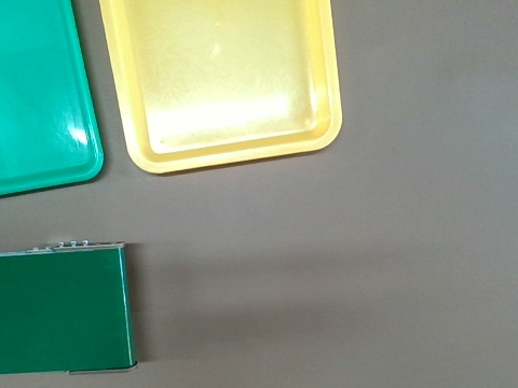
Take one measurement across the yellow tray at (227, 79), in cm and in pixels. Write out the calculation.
Actual span ≈ 26.3 cm
Edge pixels: (116, 85), (336, 62)
Apparent span = √((336 − 116)² + (85 − 62)²) = 221 px
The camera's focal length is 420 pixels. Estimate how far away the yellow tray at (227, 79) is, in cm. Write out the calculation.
Depth = focal length × actual span / apparent span = 420 × 26.3 / 221 = 50.0 cm
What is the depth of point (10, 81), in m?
0.52
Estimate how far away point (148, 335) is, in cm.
57.6
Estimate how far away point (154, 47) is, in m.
0.51
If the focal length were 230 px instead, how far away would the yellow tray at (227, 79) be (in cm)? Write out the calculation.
Depth = focal length × actual span / apparent span = 230 × 26.3 / 221 = 27.4 cm
